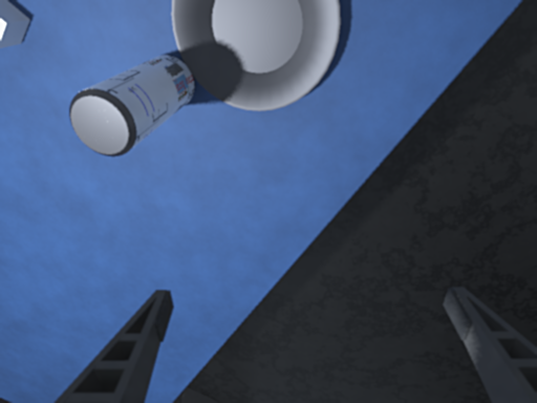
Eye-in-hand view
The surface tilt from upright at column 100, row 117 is 90°.
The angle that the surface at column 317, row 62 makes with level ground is 25°.
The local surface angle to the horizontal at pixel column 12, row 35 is 90°.
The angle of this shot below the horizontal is 56°.
